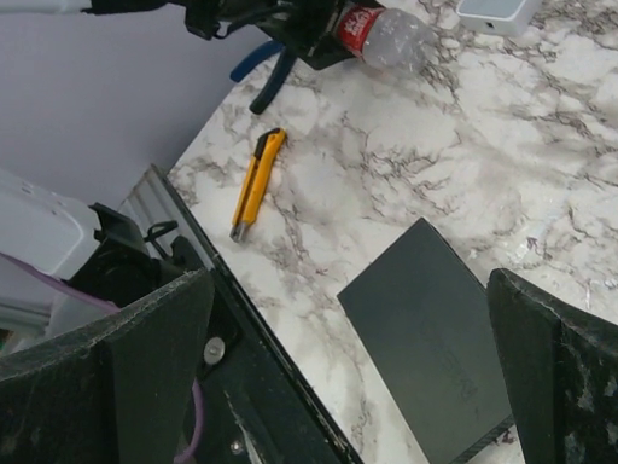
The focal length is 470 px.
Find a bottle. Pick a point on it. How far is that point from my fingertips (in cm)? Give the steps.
Where the fingertips would meet: pixel (347, 280), depth ≈ 14.9 cm
Bottle: pixel (390, 39), depth ≈ 46.5 cm
Ahead = object depth - fingertip depth = 46.5 - 14.9 = 31.6 cm
Right of the fingertips ≈ 3.0 cm
Down from the fingertips ≈ -19.6 cm
Distance = sqrt(ahead^2 + right^2 + down^2) = sqrt(31.6^2 + 3.0^2 + (-19.6)^2) = 37.3 cm
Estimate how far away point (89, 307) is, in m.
0.675
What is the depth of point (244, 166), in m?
0.601
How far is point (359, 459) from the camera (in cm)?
36.1
